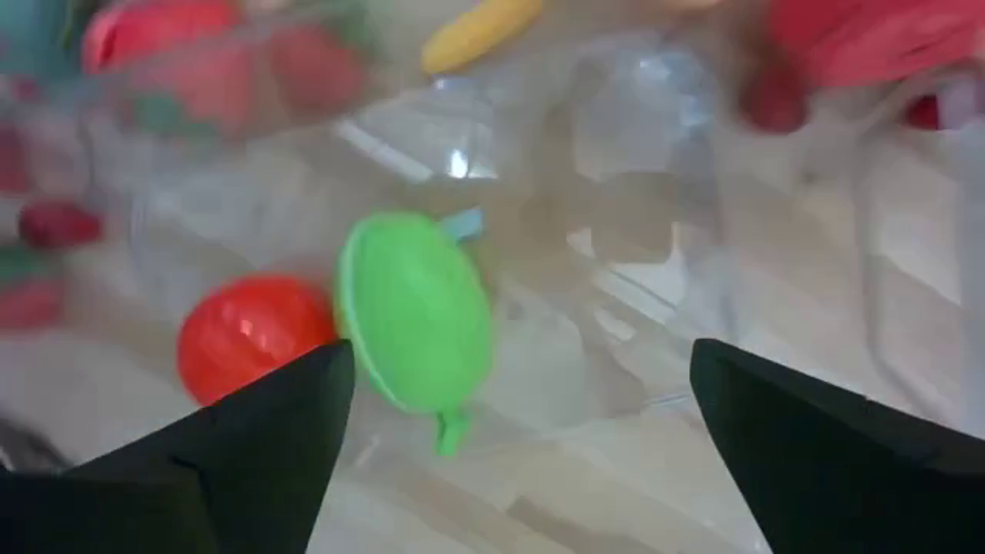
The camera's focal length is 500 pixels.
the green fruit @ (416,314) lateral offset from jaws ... 34 mm to the left.
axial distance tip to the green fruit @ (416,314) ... 51 mm.
